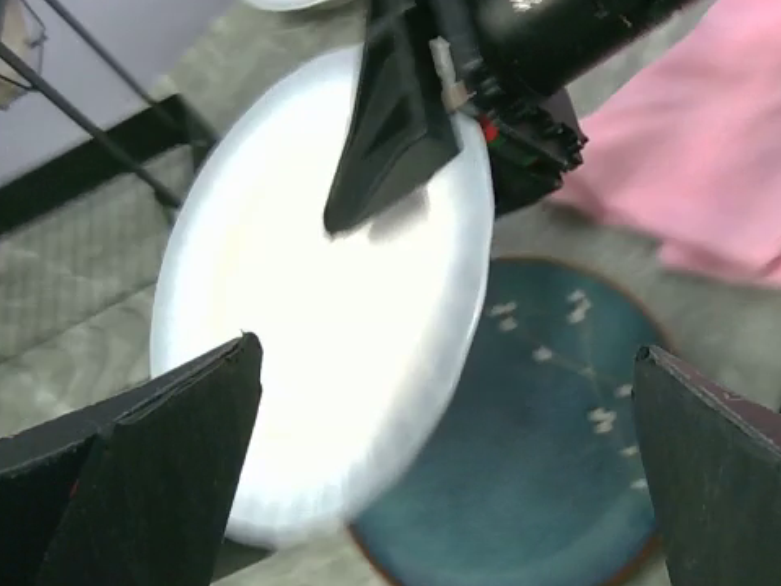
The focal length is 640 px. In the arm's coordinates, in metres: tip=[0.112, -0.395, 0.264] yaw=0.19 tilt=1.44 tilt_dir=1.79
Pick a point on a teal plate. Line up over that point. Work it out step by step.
Teal plate: pixel (523, 497)
Going straight down, the gripper lands at: (570, 537)
Gap right in the picture ~ -0.026 m
Gap up in the picture ~ 0.024 m
Picture right, in the arm's axes = (cos(yaw), sin(yaw)) = (cos(0.19), sin(0.19)) = (0.982, 0.189)
Picture up, in the arm's axes = (-sin(yaw), cos(yaw)) = (-0.189, 0.982)
Move = gap right * picture right + gap up * picture up = -0.026 * (0.982, 0.189) + 0.024 * (-0.189, 0.982) = (-0.030, 0.019) m
Goal = tip + move = (0.112, -0.395) + (-0.030, 0.019) = (0.082, -0.376) m
Length of the move = sqrt((-0.030)**2 + 0.019**2) = 0.036 m
Lined up before the move (within 0.02 m)? 0.036 >= 0.02, so no
